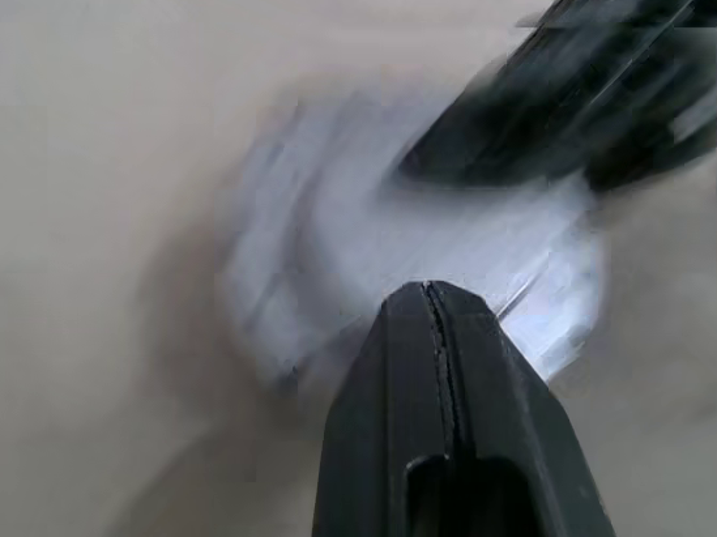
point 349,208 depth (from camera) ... 11.4 cm
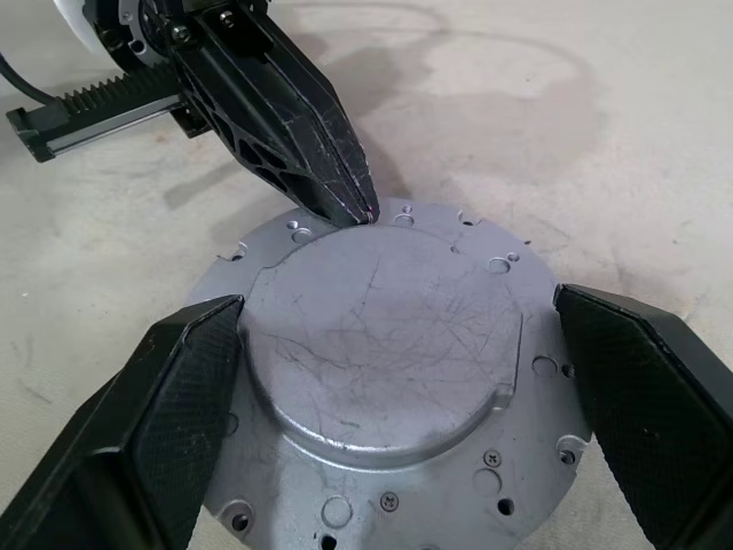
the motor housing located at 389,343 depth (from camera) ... 9.2 cm
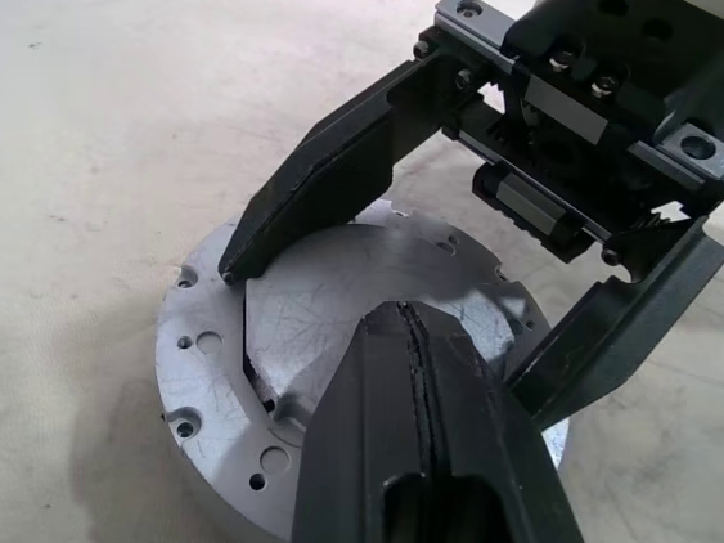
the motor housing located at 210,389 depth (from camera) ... 10.6 cm
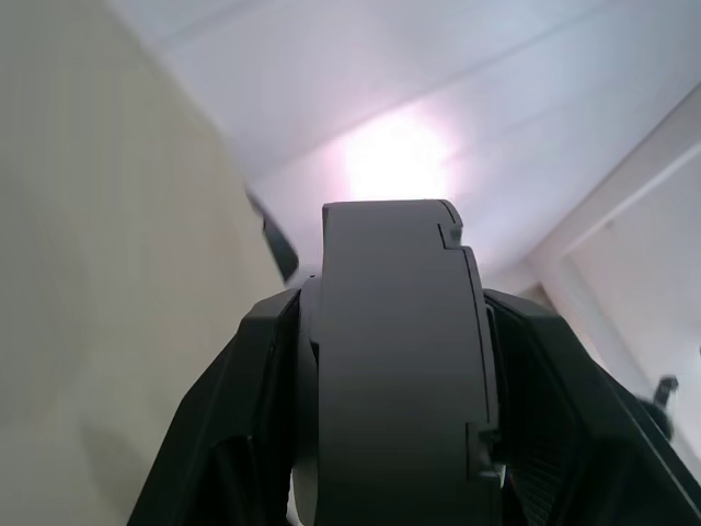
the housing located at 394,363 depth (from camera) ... 7.1 cm
